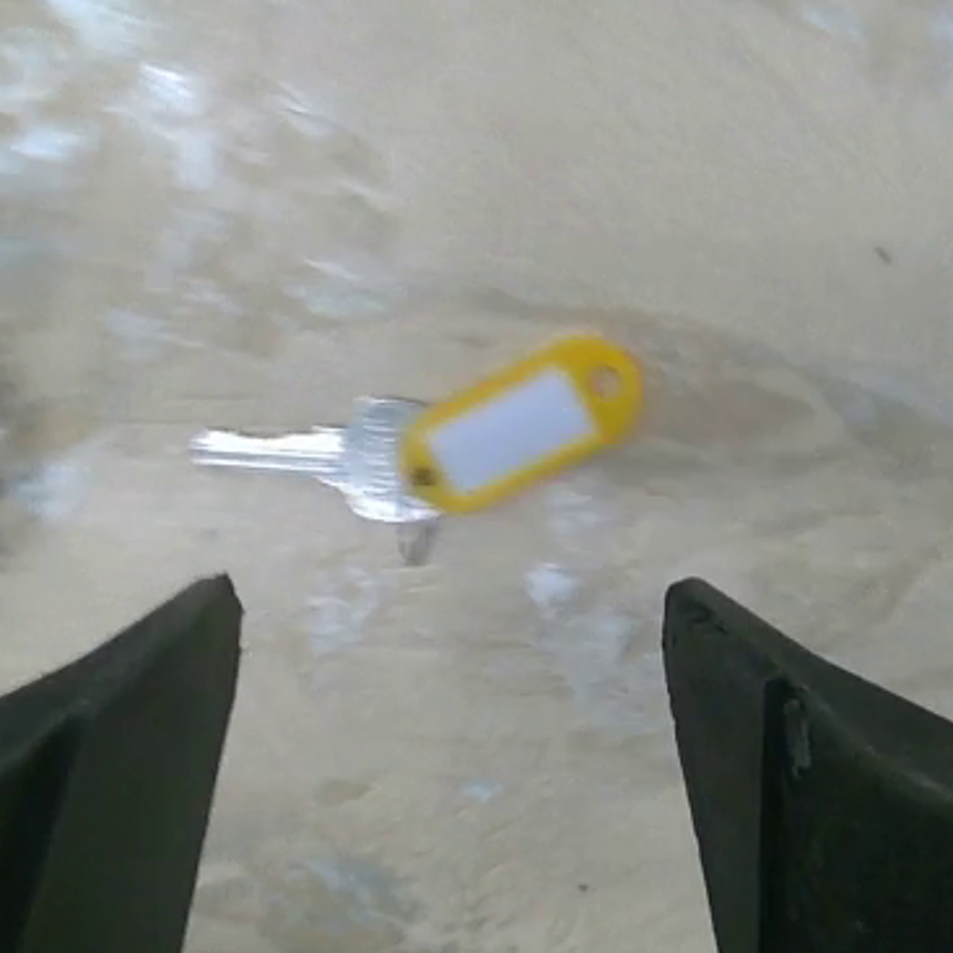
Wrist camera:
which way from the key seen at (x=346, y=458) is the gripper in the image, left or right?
right
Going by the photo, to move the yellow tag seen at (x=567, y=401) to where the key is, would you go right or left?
left
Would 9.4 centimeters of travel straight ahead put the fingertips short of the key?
no
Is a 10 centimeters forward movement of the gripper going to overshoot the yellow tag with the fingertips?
yes
